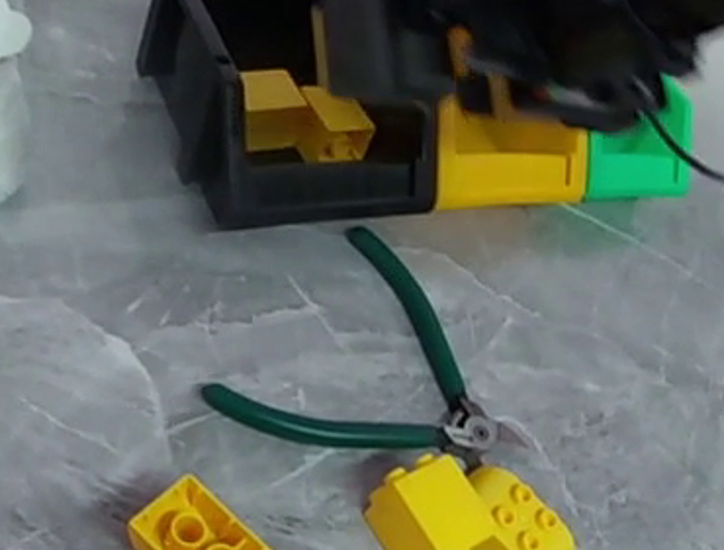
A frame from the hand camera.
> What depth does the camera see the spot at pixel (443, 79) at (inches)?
The camera is 10.3 inches from the spot at pixel (443, 79).
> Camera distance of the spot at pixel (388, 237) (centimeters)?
The depth is 45.1 centimeters.
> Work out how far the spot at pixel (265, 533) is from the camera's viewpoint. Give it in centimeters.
The spot at pixel (265, 533) sits about 31.1 centimeters away.
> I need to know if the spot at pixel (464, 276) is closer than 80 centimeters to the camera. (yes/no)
Yes
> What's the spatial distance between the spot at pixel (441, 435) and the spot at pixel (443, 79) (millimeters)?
They're about 170 millimeters apart.
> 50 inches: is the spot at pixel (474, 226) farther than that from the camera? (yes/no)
No
